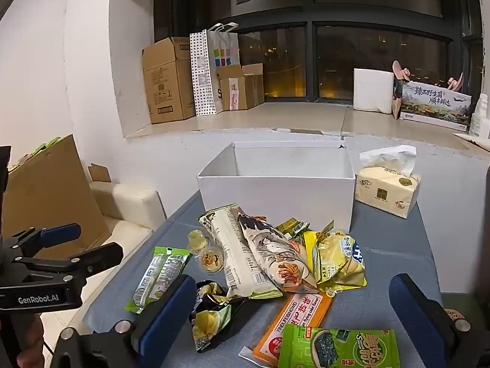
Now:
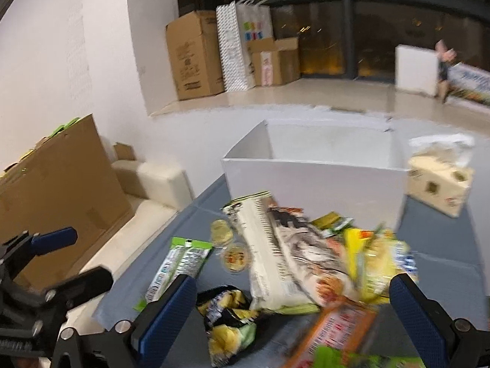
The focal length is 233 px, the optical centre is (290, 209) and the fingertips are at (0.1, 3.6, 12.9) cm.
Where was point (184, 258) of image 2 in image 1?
[166, 263]
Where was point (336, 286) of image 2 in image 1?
[294, 270]
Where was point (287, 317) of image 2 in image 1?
[257, 302]
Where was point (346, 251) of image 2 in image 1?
[304, 249]
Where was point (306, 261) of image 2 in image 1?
[269, 253]
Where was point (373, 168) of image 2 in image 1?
[326, 178]
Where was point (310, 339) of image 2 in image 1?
[278, 320]
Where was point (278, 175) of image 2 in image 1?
[245, 189]
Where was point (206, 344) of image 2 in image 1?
[191, 331]
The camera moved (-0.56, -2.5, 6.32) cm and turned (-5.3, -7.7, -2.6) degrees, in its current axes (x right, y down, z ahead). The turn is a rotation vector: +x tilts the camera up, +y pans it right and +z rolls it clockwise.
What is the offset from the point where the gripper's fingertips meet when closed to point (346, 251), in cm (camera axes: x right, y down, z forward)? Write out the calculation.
In image 1: (304, 249)
Lens distortion: small
Corrected for the turn = (304, 249) rotated by (5.3, 7.7, 2.6) degrees = (334, 229)
Disparity in y = 229 - 251 = -22 px
Pixels from centre = 229 - 209 = 20 px
Depth = (focal length · move down - pixels from centre · move ahead) / disparity = (233 · (-2.5) - 20 · 6.32) / (-22) = (-582.5 - 126.4) / (-22) = -708.9 / (-22) = 32.2 cm
Right of the camera ≈ 8.0 cm
Down from the camera ≈ 6.0 cm
Offset = (right, down, depth) - fingertips = (8.0, 6.0, 32.2) - (0.1, 3.6, 12.9) = (7.9, 2.4, 19.3) cm
Between the fingers? no
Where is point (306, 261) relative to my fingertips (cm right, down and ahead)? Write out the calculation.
In image 1: (269, 253)
Lens distortion: small
Corrected for the turn = (269, 253) rotated by (5.3, 7.7, 2.6) degrees = (299, 231)
Disparity in y = 231 - 261 = -30 px
Pixels from centre = 231 - 209 = 22 px
Depth = (focal length · move down - pixels from centre · move ahead) / disparity = (233 · (-2.5) - 22 · 6.32) / (-30) = (-582.5 - 139.04) / (-30) = -721.54 / (-30) = 24.1 cm
Right of the camera ≈ 1.6 cm
Down from the camera ≈ 5.5 cm
Offset = (right, down, depth) - fingertips = (1.6, 5.5, 24.1) - (0.1, 3.6, 12.9) = (1.5, 1.9, 11.2) cm
Between the fingers? no
